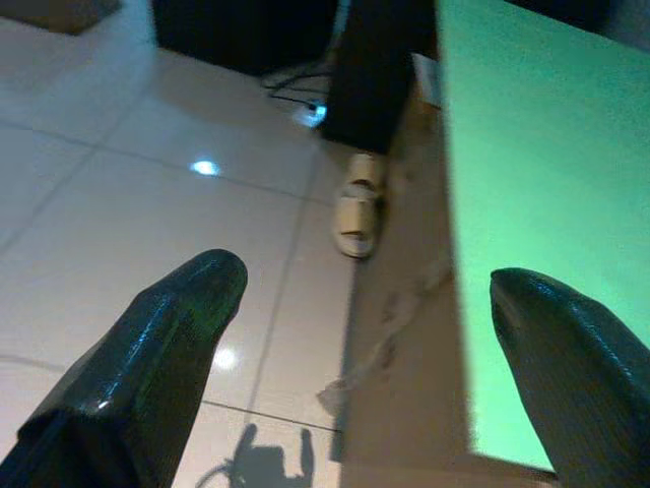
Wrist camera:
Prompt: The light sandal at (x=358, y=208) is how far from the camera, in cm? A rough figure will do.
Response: approx. 95 cm

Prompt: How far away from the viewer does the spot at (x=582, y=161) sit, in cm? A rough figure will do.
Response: approx. 35 cm

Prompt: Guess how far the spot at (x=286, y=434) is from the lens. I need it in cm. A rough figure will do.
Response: approx. 70 cm

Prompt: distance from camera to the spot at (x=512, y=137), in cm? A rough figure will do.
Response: approx. 34 cm

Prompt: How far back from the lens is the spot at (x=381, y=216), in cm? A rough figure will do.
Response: approx. 93 cm

